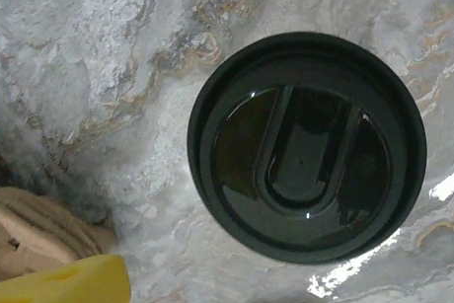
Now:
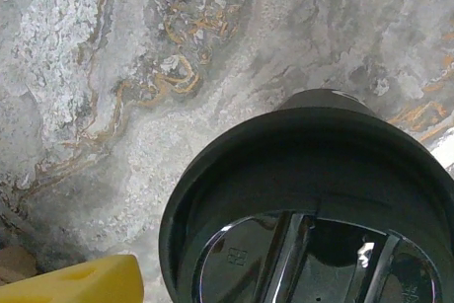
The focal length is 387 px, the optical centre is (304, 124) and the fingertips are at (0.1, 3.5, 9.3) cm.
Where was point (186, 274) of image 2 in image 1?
[207, 137]
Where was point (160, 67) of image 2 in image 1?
[191, 42]
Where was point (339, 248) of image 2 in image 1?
[318, 118]
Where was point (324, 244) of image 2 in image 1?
[307, 115]
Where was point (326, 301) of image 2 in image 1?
[307, 164]
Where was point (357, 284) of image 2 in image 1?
[330, 150]
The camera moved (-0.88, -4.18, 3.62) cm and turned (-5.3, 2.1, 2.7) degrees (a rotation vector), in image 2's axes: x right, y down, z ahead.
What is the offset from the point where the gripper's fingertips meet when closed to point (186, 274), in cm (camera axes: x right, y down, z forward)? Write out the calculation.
In image 1: (207, 137)
Lens distortion: small
Without the rotation = (207, 137) rotated by (5.3, -2.1, -2.7) degrees = (192, 106)
Disparity in y = 106 - 274 = -168 px
Pixels from centre = 106 - 124 = -18 px
Depth = (focal length × move down - pixels from centre × move ahead) / disparity = (387 × (-4.18) - (-18) × 3.62) / (-168) = (-1617.66 - (-65.16)) / (-168) = -1552.5 / (-168) = 9.2 cm
Right of the camera = (x - centre x) × depth / focal length = (186 - 304) × 9.2 / 387 = -2.8 cm
Down from the camera = (y - centre y) × depth / focal length = (274 - 124) × 9.2 / 387 = 3.6 cm
Offset = (right, down, depth) - fingertips = (-2.8, 3.6, 9.2) - (0.1, 3.5, 9.3) = (-2.9, 0.1, -0.1) cm
Between the fingers? maybe
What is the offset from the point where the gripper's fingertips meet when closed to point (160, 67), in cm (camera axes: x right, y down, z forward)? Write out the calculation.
In image 1: (191, 42)
Lens distortion: small
Without the rotation = (191, 42) rotated by (5.3, -2.1, -2.7) degrees = (168, 9)
Disparity in y = 9 - 67 = -58 px
Pixels from centre = 9 - 124 = -115 px
Depth = (focal length × move down - pixels from centre × move ahead) / disparity = (387 × (-4.18) - (-115) × 3.62) / (-58) = (-1617.66 - (-416.3)) / (-58) = -1201.36 / (-58) = 20.7 cm
Right of the camera = (x - centre x) × depth / focal length = (160 - 304) × 20.7 / 387 = -7.7 cm
Down from the camera = (y - centre y) × depth / focal length = (67 - 124) × 20.7 / 387 = -3.0 cm
Offset = (right, down, depth) - fingertips = (-7.7, -3.0, 20.7) - (0.1, 3.5, 9.3) = (-7.8, -6.5, 11.4) cm
Between the fingers? no
